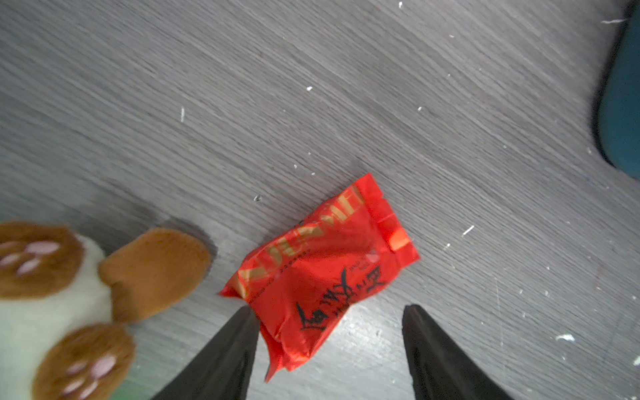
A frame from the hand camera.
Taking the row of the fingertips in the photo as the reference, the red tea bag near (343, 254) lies above it.
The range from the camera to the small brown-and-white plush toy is 9.1 cm.
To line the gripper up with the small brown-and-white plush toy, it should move 10.3 cm to the left and 1.2 cm up.
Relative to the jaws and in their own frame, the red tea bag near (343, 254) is 0.9 cm to the right, 1.4 cm up and 2.2 cm forward.
